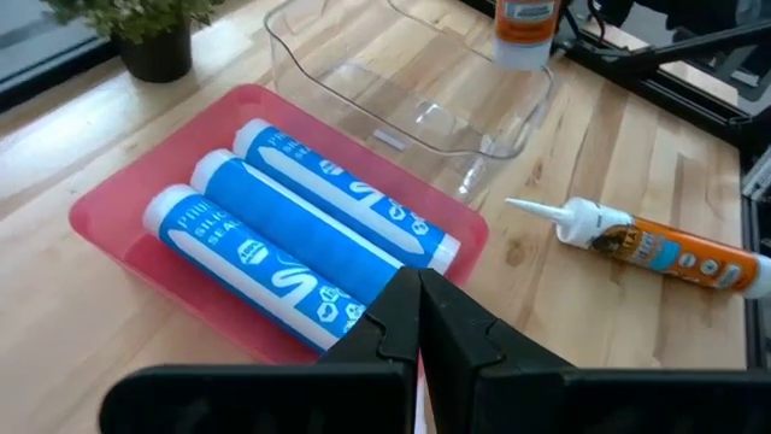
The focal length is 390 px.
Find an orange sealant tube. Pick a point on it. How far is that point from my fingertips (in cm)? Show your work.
Where the fingertips would meet: at (424, 288), depth ≈ 11.0 cm
Orange sealant tube: at (598, 228), depth ≈ 38.8 cm
Forward = object depth - fingertip depth = 38.8 - 11.0 = 27.8 cm
Right of the fingertips ≈ 20.0 cm
Down from the fingertips ≈ -1.1 cm
Distance = sqrt(forward^2 + right^2 + down^2) = sqrt(27.8^2 + 20.0^2 + (-1.1)^2) = 34.3 cm
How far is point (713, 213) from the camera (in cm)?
50.5
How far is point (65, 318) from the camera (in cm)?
28.1
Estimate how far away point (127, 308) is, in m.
0.29
